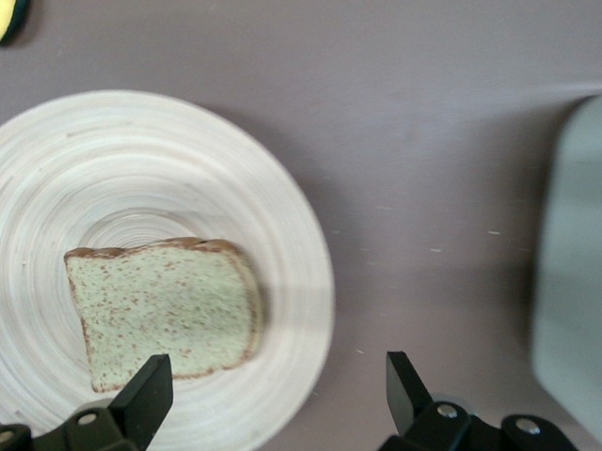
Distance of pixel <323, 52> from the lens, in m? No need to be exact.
0.27
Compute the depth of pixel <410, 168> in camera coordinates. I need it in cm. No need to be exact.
29
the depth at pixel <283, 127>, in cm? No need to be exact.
28
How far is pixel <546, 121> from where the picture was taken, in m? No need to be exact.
0.28
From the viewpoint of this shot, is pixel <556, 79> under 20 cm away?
no
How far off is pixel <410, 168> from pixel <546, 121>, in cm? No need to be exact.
11
